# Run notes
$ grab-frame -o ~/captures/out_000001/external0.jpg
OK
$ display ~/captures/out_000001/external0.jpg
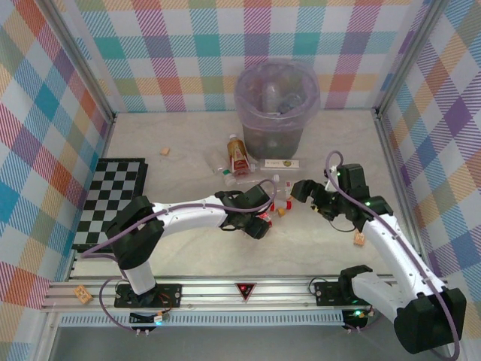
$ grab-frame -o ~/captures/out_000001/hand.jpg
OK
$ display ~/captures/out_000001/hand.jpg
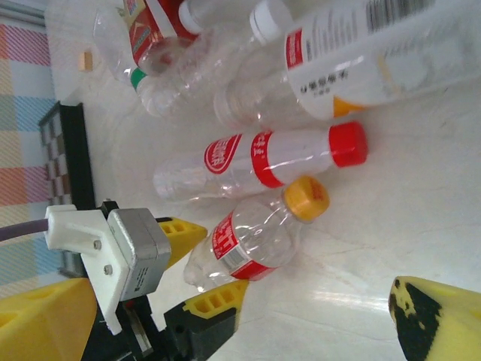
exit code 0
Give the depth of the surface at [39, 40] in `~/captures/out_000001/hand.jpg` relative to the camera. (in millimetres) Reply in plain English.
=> Approximately 757mm.
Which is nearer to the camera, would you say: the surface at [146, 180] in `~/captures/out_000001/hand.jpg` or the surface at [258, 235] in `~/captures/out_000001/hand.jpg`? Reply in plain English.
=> The surface at [258, 235] in `~/captures/out_000001/hand.jpg` is closer.
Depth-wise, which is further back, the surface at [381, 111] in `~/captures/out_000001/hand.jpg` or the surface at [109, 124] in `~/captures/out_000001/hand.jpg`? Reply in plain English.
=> The farther one is the surface at [109, 124] in `~/captures/out_000001/hand.jpg`.
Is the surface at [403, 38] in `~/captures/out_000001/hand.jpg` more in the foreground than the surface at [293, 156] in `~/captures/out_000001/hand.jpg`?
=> Yes.
